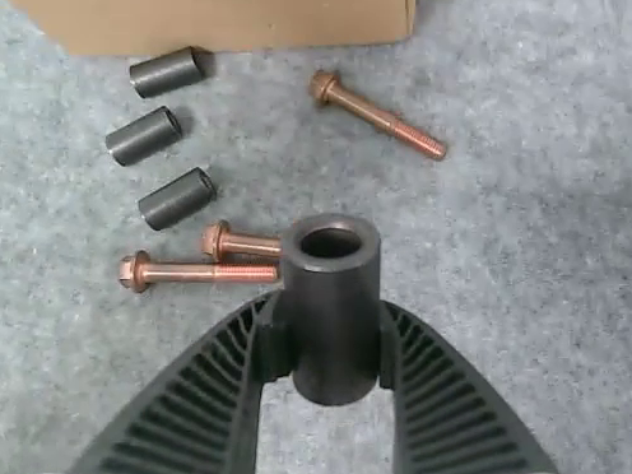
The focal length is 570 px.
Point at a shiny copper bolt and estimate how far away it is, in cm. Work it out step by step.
Location: (326, 89)
Edge pixels: (311, 81), (445, 146)
Apparent size = sqrt((445 - 311)^2 + (146 - 81)^2) = 149 px
Physical size: about 7.4 cm
Distance from the camera = focal length * physical size / apparent size = 570 * 7.4 / 149 = 28.3 cm
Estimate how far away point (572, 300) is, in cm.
26.4
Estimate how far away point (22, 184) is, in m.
0.30
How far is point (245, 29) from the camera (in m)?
0.29
